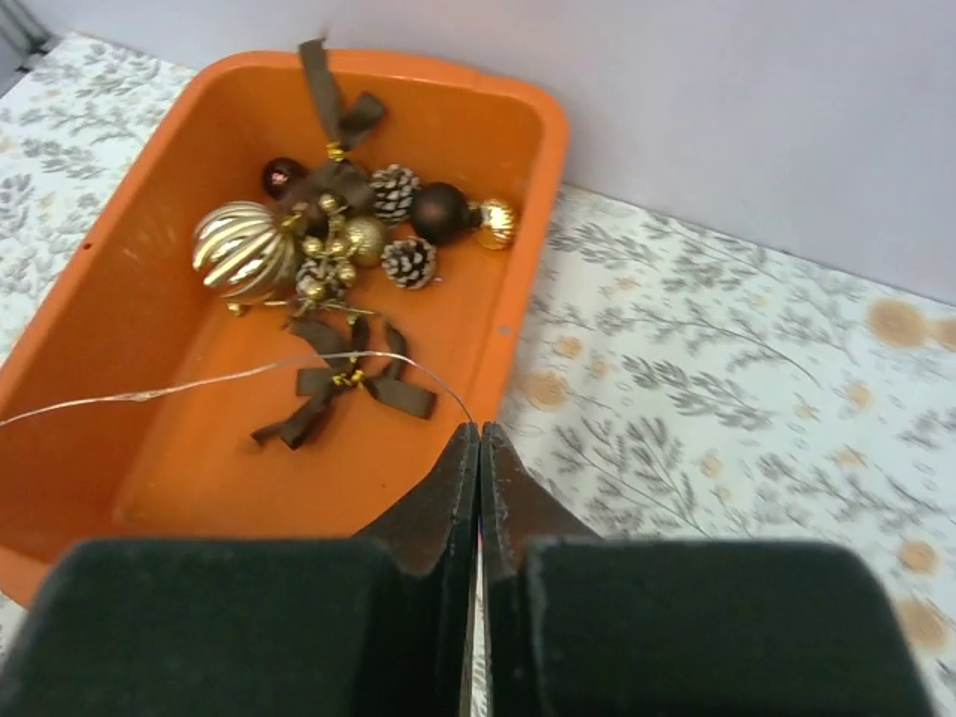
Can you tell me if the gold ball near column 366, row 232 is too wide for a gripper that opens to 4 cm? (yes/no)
no

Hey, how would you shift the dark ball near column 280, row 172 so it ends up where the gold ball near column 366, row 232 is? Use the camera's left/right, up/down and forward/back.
right: 7.9 cm, down: 5.8 cm, back: 3.8 cm

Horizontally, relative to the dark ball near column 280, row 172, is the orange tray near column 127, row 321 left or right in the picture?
left

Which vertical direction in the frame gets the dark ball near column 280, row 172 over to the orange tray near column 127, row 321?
down

